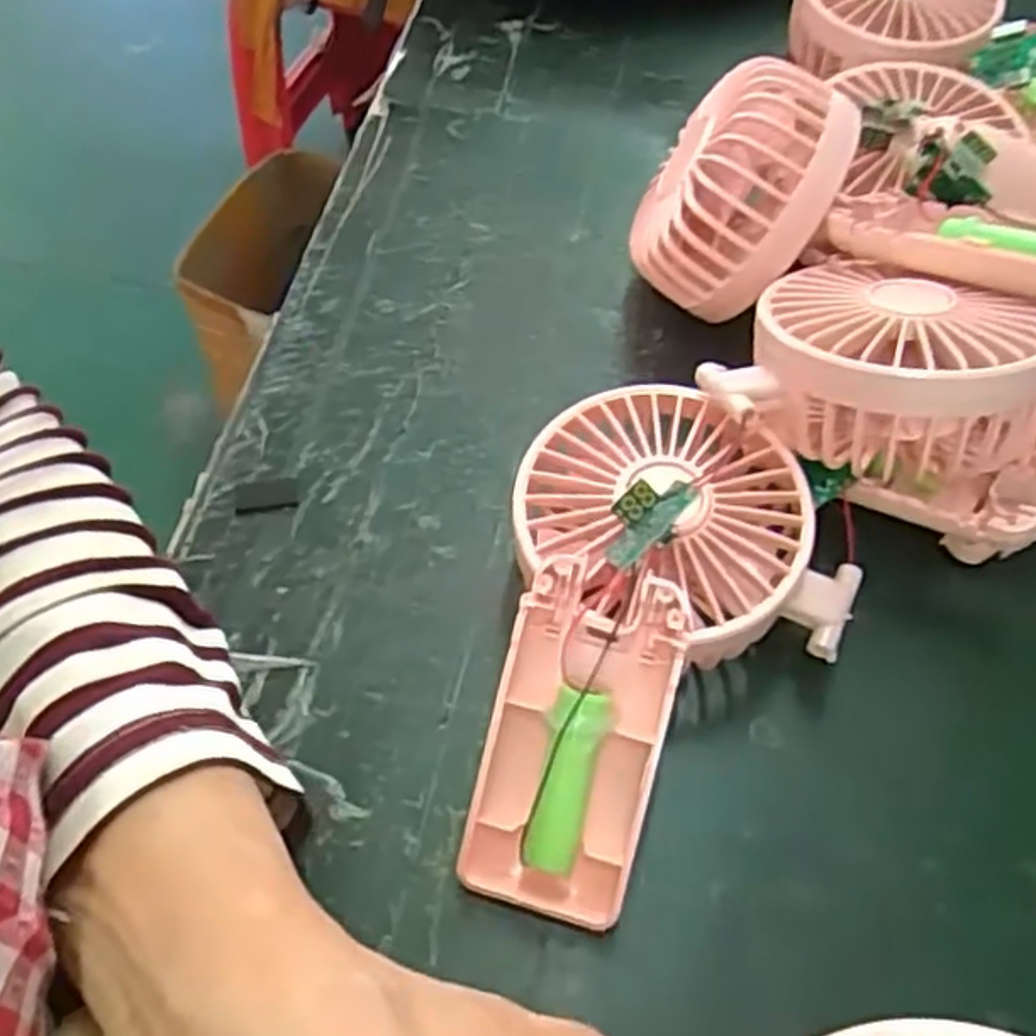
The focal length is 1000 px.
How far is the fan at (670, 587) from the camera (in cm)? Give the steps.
Edges: (677, 384), (595, 932)
Physical size ≈ 16.1 cm
Size in pixels = √((677 - 595)² + (932 - 384)²) = 554 px
Depth = focal length · physical size / size in pixels = 1000 · 16.1 / 554 = 29.1 cm
